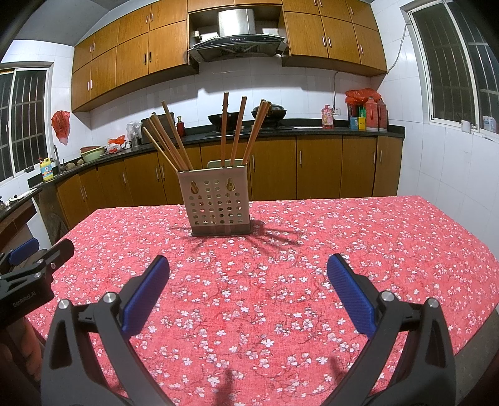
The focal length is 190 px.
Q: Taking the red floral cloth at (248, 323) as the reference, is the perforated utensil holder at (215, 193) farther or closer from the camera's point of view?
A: Farther.
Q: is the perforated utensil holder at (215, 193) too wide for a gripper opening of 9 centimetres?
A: Yep.
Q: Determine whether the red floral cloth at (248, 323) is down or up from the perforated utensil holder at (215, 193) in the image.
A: Down.
